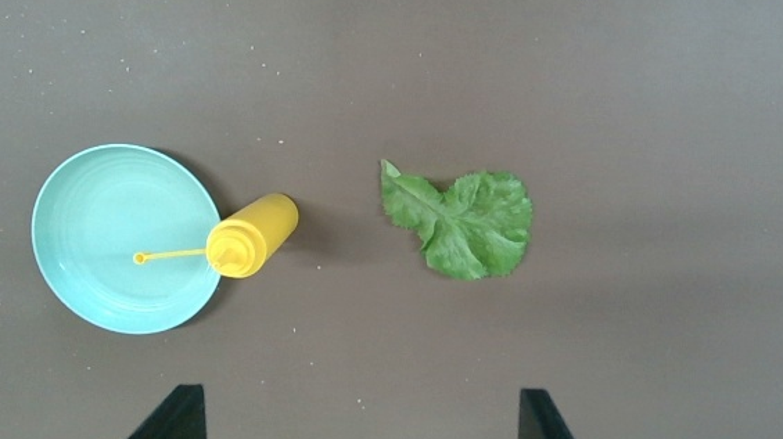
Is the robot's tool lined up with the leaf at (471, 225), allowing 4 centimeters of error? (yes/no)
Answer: No
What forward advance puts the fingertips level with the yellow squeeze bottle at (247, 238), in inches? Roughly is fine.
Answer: 10 inches
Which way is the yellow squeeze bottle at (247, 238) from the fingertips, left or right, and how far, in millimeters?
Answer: Left: 104 millimeters
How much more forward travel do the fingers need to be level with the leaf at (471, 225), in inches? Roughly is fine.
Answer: 15 inches
